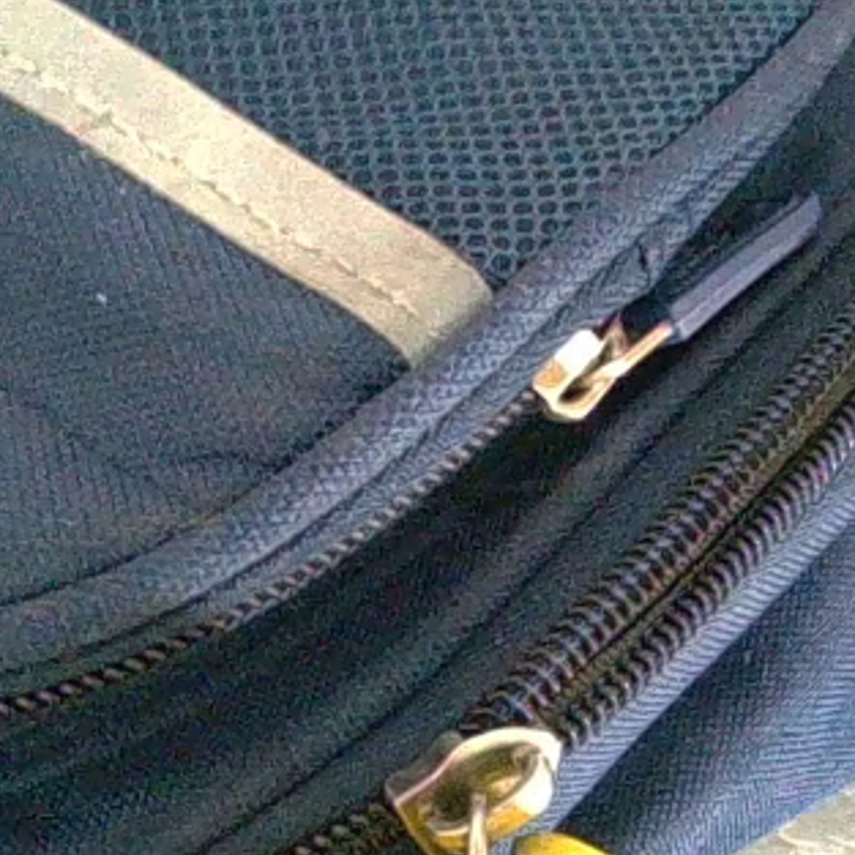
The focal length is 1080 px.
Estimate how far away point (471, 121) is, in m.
0.104
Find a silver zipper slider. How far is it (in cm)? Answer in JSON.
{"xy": [473, 793], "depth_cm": 8.9}
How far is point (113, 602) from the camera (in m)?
0.089
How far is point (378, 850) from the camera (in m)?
0.097
